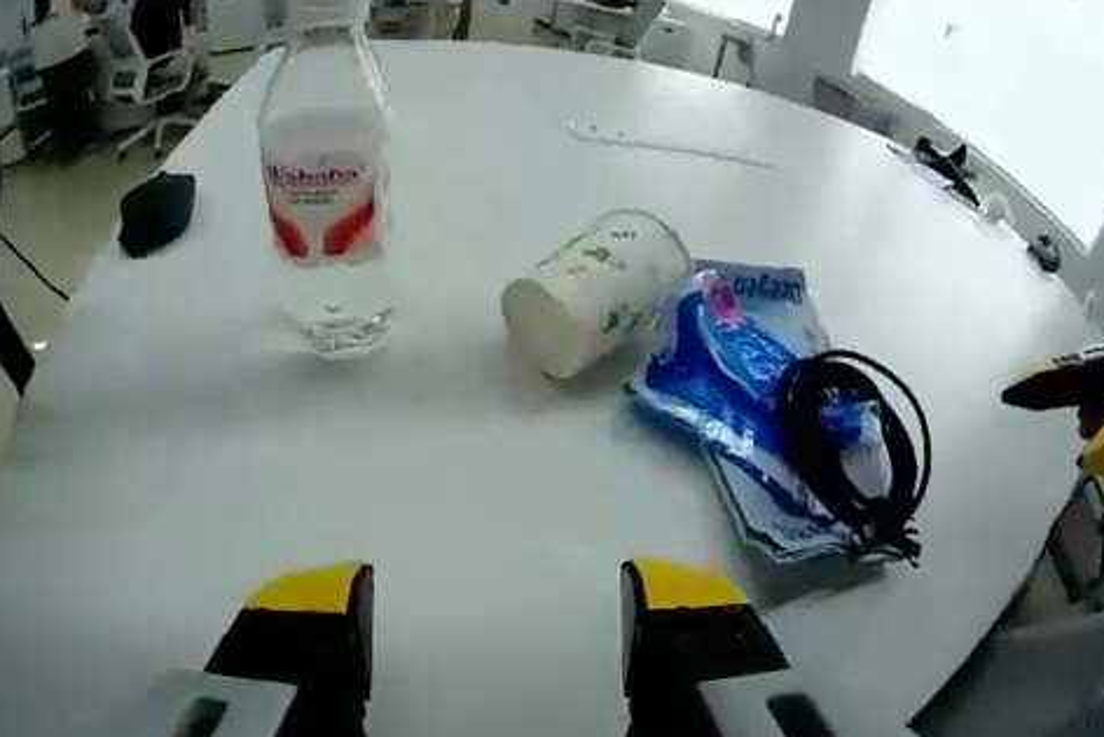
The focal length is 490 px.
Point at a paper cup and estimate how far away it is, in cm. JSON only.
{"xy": [590, 295], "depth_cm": 21.5}
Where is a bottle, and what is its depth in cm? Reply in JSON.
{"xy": [326, 120], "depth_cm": 15.5}
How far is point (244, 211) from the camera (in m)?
0.33
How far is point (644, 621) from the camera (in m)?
0.08
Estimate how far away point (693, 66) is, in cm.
315.2
